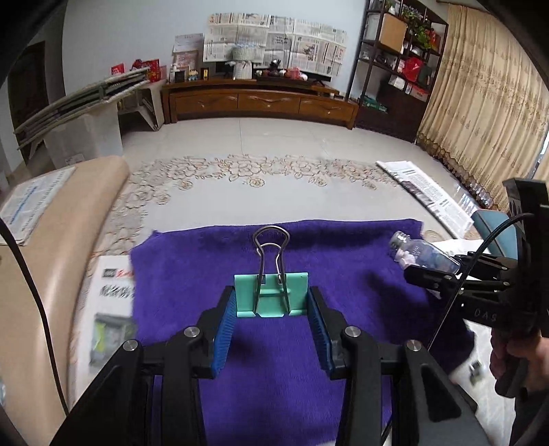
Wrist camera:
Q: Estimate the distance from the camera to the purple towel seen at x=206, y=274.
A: 20.3 centimetres
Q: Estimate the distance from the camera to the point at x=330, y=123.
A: 185.0 centimetres
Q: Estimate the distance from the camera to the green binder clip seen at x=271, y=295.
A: 11.4 centimetres
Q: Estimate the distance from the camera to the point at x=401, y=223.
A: 25.3 centimetres
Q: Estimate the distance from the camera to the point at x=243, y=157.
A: 38.3 centimetres
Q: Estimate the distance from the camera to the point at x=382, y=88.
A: 176.4 centimetres
